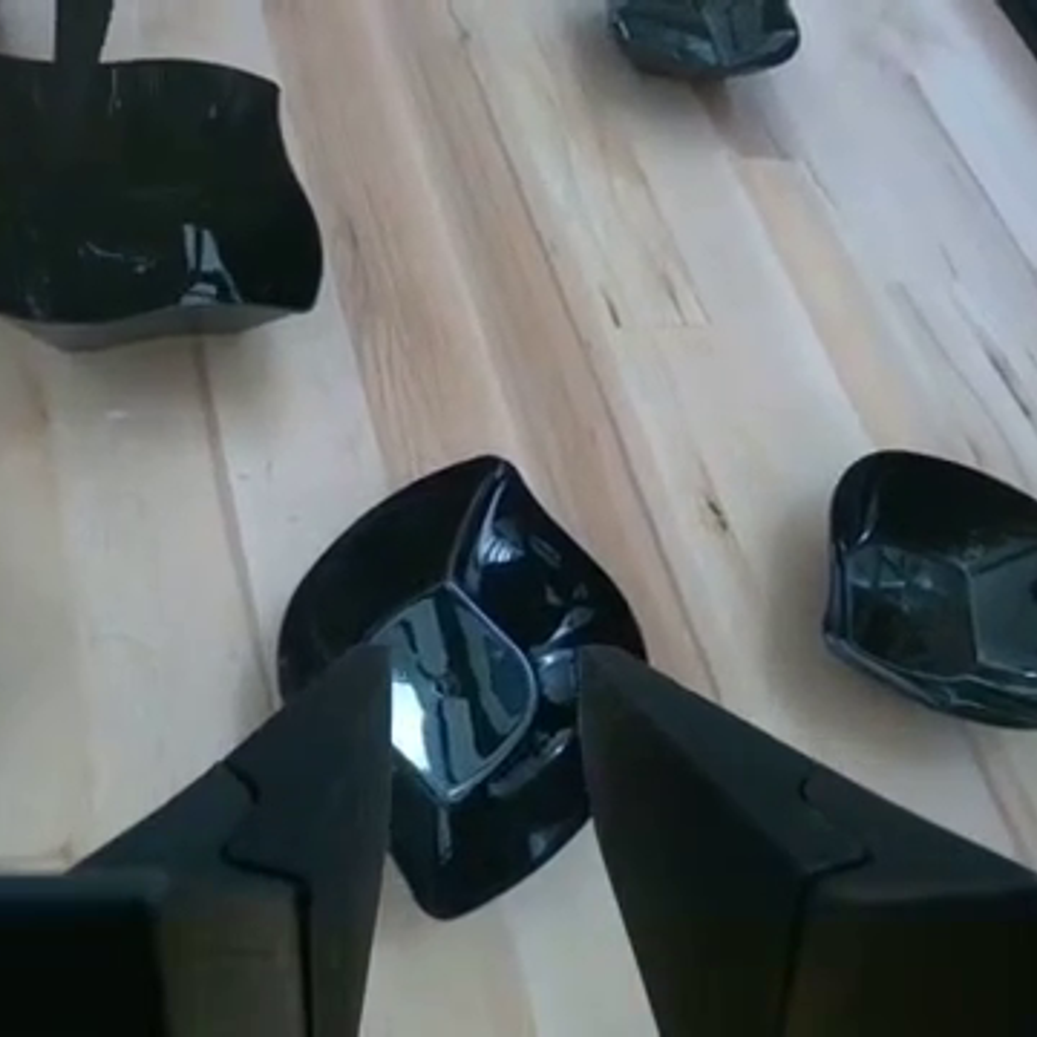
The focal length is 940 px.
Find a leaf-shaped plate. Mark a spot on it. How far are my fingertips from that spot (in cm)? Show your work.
Where the fingertips would meet: pixel (488, 683), depth ~ 10.9 cm
Leaf-shaped plate: pixel (456, 623), depth ~ 22.2 cm
Forward = object depth - fingertip depth = 22.2 - 10.9 = 11.3 cm
Right of the fingertips ~ 0.3 cm
Down from the fingertips ~ 0.5 cm
Distance = sqrt(forward**2 + right**2 + down**2) = sqrt(11.3**2 + 0.3**2 + 0.5**2) = 11.3 cm
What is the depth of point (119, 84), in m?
0.245
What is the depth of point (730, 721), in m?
0.085
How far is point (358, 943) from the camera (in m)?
0.082
